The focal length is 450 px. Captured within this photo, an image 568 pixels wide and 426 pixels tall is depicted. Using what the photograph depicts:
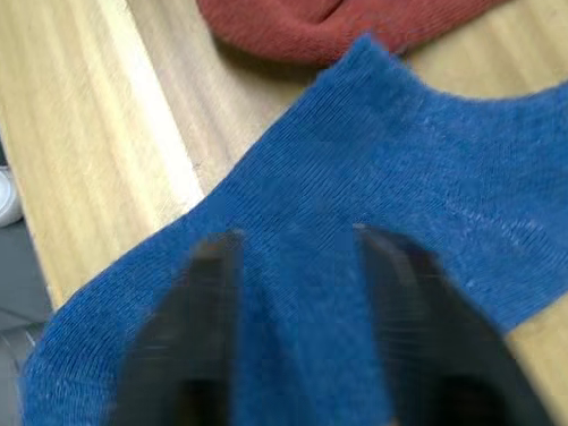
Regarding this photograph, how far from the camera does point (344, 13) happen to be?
14.2 cm

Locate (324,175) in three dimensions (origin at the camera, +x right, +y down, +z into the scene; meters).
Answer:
(0.012, -0.011, 0.132)

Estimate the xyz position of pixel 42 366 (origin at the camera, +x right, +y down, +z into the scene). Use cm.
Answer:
(-6.6, 4.2, 12.0)

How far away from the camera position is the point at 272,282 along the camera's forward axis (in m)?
0.123

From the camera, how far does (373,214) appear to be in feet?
0.428

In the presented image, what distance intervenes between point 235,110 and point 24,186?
0.079 m

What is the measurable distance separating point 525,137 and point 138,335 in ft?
0.409

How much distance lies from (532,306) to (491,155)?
4.4cm

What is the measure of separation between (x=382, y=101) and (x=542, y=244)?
6.1cm

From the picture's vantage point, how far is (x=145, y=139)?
0.489 feet

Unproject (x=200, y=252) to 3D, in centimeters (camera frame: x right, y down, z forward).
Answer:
(-1.6, 0.8, 8.5)

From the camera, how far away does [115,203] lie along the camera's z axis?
14.6 centimetres

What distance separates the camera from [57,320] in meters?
0.125

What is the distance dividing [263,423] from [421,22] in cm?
13.0

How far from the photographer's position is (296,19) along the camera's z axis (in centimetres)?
14.1

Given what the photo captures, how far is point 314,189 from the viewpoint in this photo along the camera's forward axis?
131 mm

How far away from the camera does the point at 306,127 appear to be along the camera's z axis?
13.1cm
